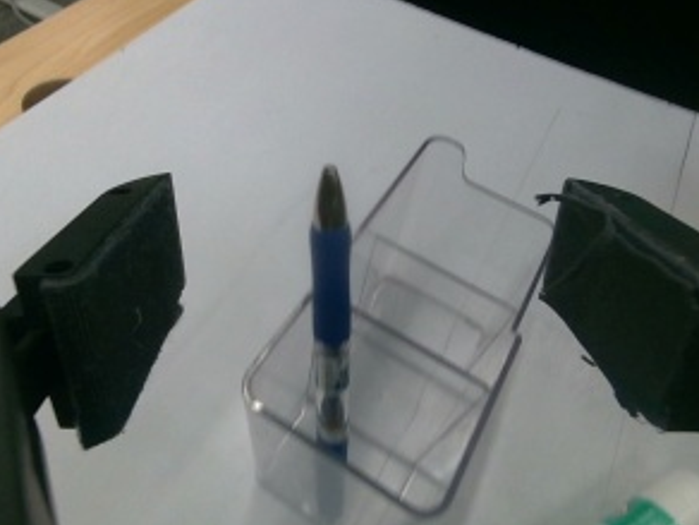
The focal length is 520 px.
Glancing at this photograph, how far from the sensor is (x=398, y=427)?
0.241m

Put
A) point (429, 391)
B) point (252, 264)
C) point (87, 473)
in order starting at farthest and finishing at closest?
point (252, 264), point (429, 391), point (87, 473)

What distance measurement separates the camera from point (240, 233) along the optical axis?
0.294 metres

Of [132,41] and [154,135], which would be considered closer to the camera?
[154,135]

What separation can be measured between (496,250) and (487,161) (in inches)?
5.62

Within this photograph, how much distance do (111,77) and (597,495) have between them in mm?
381

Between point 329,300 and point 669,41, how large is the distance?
3.491ft

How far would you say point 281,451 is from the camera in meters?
0.156

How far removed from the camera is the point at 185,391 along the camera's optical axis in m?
0.238

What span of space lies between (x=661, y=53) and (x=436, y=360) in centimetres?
98.3

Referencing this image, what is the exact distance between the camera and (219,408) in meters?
0.235

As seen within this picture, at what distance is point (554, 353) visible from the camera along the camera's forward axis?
274mm

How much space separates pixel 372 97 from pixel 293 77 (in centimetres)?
6.0

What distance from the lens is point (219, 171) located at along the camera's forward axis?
1.045ft

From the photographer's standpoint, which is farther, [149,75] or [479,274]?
[149,75]

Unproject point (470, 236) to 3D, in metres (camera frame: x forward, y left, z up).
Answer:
(0.231, -0.053, 0.012)

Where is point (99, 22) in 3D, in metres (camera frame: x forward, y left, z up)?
(0.422, 0.209, 0.200)

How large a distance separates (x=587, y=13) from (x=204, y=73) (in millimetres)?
881

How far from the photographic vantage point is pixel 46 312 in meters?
0.072

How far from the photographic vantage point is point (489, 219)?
220 millimetres

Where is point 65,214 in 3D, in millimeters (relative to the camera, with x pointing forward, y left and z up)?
(285, 160, 27)

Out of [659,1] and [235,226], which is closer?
[235,226]

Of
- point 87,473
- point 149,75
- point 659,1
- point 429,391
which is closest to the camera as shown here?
point 87,473
